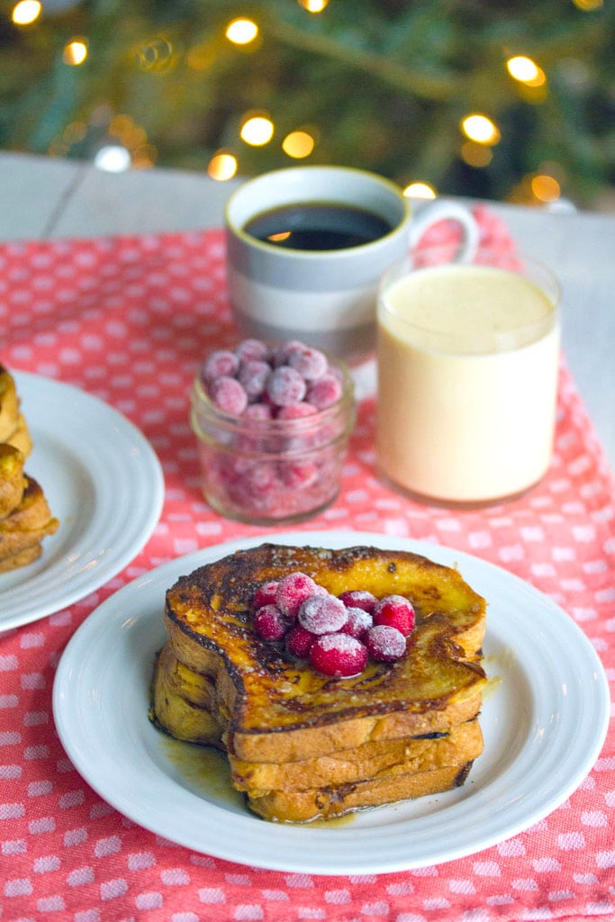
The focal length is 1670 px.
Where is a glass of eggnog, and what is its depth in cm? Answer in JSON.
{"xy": [466, 375], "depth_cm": 71.2}
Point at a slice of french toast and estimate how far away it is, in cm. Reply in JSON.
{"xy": [343, 765], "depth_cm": 56.7}
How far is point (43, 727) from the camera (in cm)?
62.1
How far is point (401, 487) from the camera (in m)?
0.758
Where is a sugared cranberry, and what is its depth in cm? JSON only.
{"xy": [339, 655], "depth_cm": 57.0}
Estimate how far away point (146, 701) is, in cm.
61.4
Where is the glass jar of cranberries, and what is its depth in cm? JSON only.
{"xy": [272, 429], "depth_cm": 70.8}
